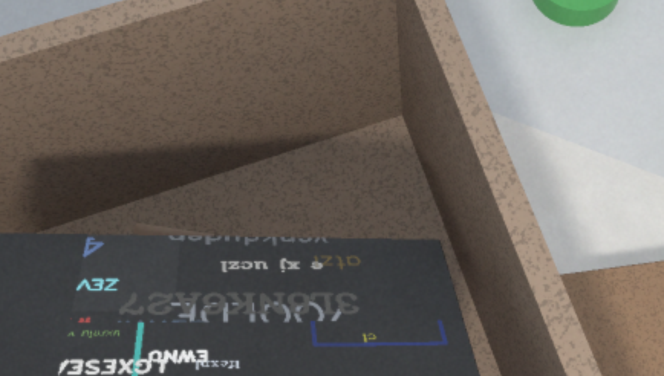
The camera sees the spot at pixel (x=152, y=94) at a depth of 0.42 m.
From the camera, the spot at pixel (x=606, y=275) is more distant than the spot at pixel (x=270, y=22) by 0.07 m.
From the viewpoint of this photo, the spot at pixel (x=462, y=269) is 0.48 m away.
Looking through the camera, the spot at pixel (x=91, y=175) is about 0.48 m away.
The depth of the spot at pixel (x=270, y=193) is 0.52 m.
